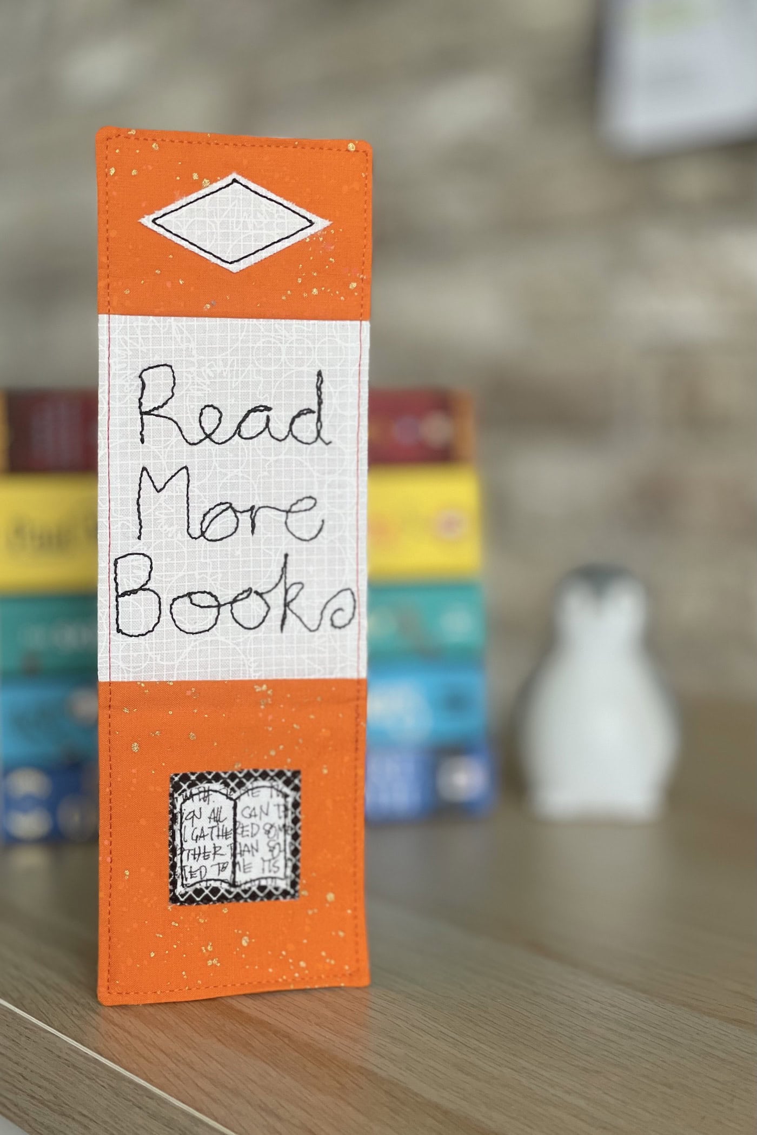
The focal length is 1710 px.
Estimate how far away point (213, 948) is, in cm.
37.3
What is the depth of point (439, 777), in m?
0.50
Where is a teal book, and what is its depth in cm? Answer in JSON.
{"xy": [426, 620], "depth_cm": 49.7}
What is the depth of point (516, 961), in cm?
39.6
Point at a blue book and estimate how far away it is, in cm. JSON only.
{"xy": [428, 782], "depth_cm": 50.0}
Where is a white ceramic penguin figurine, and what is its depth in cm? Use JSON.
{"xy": [597, 706], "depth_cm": 49.6}
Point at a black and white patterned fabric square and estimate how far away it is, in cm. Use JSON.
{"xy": [235, 835], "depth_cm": 37.5}
